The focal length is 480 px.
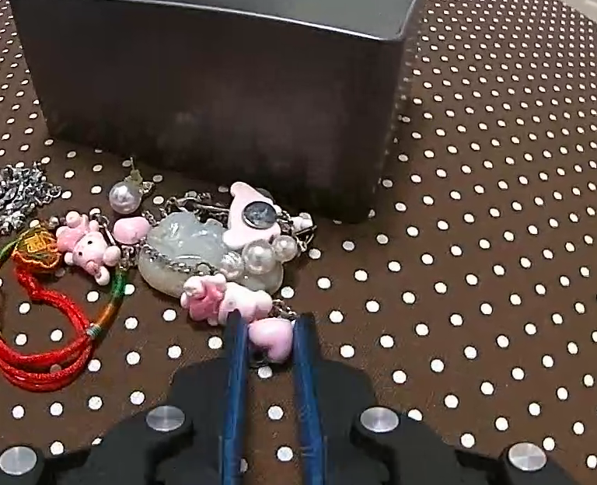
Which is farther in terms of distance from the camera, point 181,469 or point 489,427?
point 489,427

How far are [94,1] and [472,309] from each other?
156 mm

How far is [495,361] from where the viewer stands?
13.3 cm

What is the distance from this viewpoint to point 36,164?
0.170 m

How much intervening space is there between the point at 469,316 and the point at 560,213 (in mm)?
70

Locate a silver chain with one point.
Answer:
[19, 186]

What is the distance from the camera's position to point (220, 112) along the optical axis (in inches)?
5.88

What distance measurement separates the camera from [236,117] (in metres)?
0.149

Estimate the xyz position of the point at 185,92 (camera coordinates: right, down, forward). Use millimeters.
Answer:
(-37, -49, 148)

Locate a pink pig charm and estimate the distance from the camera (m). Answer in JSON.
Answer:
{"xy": [87, 244], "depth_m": 0.139}

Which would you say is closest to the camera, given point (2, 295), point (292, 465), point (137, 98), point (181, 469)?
point (181, 469)

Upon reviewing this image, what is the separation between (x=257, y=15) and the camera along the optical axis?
12.0 cm

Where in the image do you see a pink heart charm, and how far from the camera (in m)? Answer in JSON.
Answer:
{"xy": [270, 342], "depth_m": 0.126}

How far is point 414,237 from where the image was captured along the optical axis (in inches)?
6.41

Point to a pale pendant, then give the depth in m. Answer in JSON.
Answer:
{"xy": [182, 248], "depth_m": 0.143}

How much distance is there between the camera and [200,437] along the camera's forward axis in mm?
79

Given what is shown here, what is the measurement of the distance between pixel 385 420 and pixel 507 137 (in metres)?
0.166

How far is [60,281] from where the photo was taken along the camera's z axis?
0.142 metres

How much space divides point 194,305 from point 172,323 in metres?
0.012

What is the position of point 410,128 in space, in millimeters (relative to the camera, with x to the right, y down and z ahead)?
(49, -49, 202)

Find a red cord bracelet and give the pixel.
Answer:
(43,349)

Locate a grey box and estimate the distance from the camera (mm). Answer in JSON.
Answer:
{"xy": [205, 75], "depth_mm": 140}

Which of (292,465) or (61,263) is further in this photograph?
(61,263)
